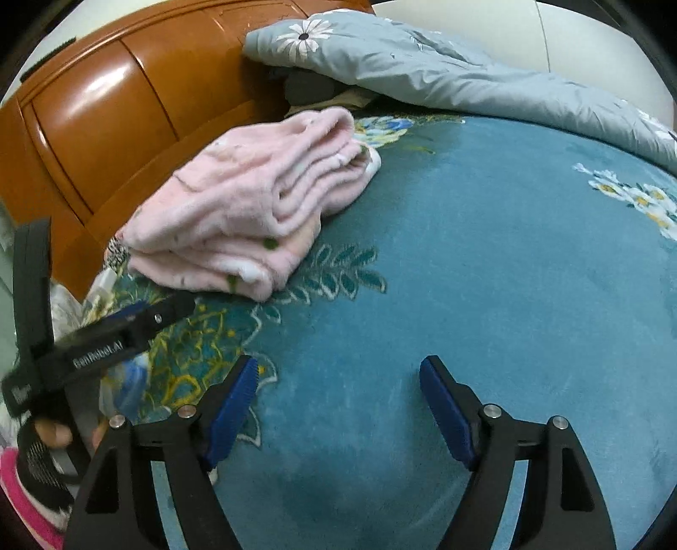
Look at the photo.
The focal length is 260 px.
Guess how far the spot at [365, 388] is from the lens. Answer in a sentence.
It's roughly 12.9 centimeters from the lens.
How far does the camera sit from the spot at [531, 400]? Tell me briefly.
Roughly 9.4 centimeters from the viewpoint.
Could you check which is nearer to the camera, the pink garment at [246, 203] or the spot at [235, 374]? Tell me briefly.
The spot at [235, 374], it seems.
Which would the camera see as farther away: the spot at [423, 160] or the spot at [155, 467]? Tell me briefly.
the spot at [423, 160]
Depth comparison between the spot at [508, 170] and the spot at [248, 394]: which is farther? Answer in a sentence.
My answer is the spot at [508, 170].
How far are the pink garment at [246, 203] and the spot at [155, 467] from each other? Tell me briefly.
Best guess: 19.5 centimeters.
